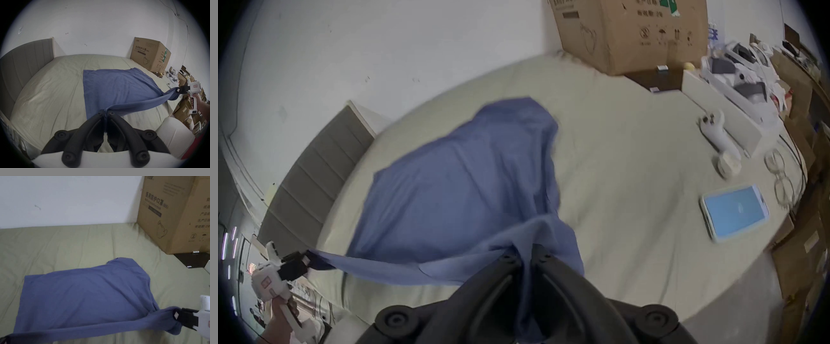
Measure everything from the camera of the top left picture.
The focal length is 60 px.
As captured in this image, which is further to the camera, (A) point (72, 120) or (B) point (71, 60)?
(B) point (71, 60)

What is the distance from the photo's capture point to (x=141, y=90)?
0.372m

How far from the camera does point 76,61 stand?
63.7 centimetres

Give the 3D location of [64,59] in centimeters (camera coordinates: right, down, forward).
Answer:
(-53.6, -32.8, 67.8)

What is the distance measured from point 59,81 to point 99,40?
94.0 cm

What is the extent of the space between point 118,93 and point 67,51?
108.7 cm

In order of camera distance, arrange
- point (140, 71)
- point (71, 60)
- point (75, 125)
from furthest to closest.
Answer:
1. point (71, 60)
2. point (140, 71)
3. point (75, 125)

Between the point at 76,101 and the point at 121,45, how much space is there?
1.217 metres

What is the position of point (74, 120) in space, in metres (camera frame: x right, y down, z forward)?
(-0.111, 0.131, 0.181)

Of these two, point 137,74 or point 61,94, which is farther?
point 137,74

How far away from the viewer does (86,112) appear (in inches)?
8.56

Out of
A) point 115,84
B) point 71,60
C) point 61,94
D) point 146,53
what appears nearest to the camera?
point 61,94

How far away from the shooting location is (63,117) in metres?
0.179

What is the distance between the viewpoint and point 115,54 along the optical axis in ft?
3.681

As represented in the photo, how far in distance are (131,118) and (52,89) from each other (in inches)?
16.91

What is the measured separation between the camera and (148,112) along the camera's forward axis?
244mm

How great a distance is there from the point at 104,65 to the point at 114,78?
256mm

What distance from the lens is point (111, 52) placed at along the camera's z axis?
108.3 cm

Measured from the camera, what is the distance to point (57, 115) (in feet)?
0.578

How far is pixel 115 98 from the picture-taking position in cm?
29.0

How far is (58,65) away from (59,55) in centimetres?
54.8

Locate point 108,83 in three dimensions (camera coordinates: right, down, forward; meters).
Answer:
(0.022, -0.005, 0.375)

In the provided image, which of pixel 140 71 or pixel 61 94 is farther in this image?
pixel 140 71
